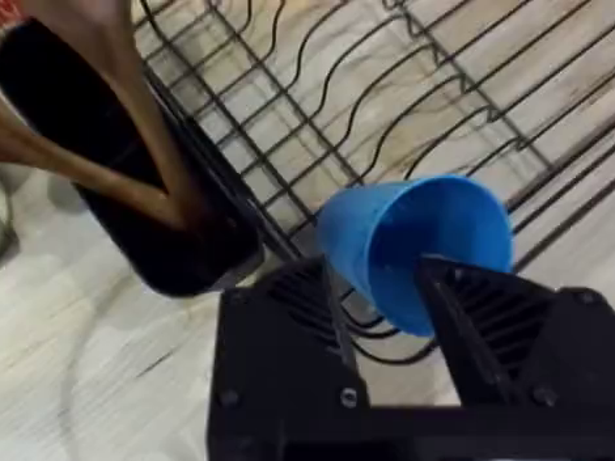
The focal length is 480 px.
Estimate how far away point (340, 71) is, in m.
0.353
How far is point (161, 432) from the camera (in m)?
0.310
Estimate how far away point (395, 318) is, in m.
0.220
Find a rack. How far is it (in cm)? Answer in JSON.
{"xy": [350, 92], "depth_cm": 35.0}
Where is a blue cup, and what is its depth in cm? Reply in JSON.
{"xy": [395, 236], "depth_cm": 27.7}
